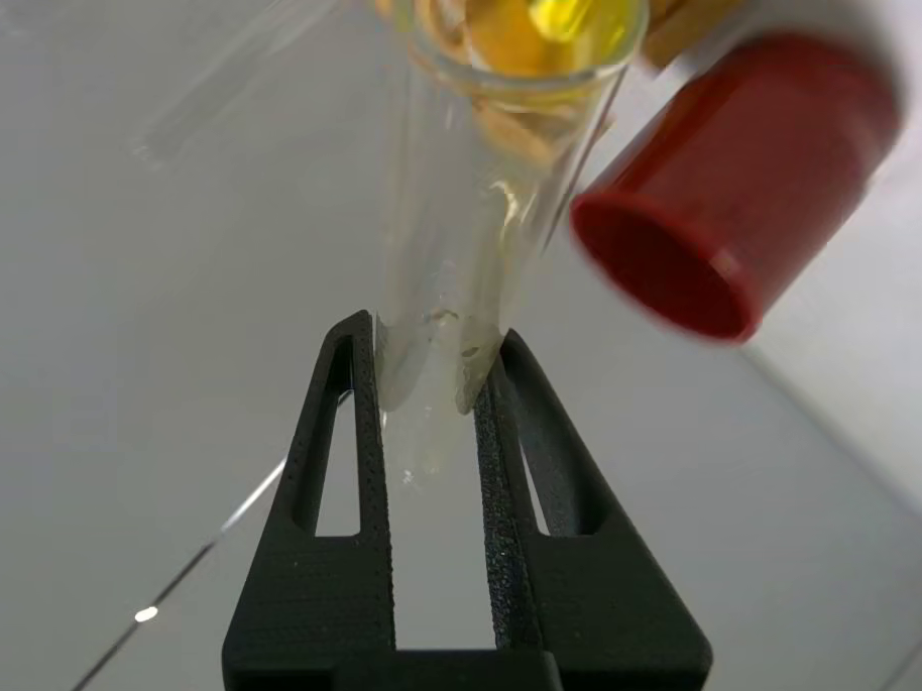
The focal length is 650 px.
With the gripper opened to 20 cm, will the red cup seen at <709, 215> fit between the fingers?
Yes
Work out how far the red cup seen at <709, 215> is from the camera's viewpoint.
8.2 in
